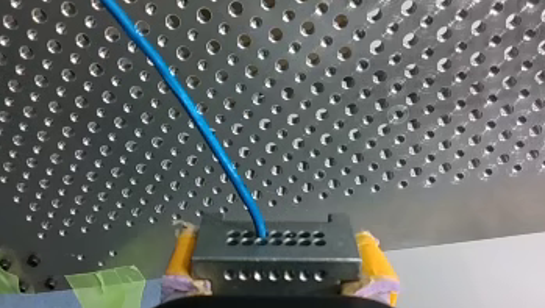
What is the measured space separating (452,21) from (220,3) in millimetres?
134

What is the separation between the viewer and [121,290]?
0.405 m

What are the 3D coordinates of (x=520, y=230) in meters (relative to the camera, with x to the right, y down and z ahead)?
(0.188, 0.058, 0.356)

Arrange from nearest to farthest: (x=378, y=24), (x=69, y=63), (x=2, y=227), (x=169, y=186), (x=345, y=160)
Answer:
(x=378, y=24)
(x=69, y=63)
(x=345, y=160)
(x=169, y=186)
(x=2, y=227)

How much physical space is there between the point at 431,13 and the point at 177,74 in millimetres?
157

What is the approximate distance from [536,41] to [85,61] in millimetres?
274

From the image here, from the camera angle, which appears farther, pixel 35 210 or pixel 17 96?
pixel 35 210

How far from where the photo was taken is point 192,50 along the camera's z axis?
11.53 inches

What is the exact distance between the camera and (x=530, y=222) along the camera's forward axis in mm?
352

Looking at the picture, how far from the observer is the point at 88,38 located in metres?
0.296

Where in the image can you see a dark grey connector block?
[274,246]

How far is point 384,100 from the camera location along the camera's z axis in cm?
30.8

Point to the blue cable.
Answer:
(189, 111)

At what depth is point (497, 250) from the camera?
0.430 meters

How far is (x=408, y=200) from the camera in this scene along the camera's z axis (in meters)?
0.347

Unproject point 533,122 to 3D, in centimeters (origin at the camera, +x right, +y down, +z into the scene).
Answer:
(16.9, -2.0, 30.8)

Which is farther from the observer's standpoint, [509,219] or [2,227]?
[2,227]

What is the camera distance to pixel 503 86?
29.6cm

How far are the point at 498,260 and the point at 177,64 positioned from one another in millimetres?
343
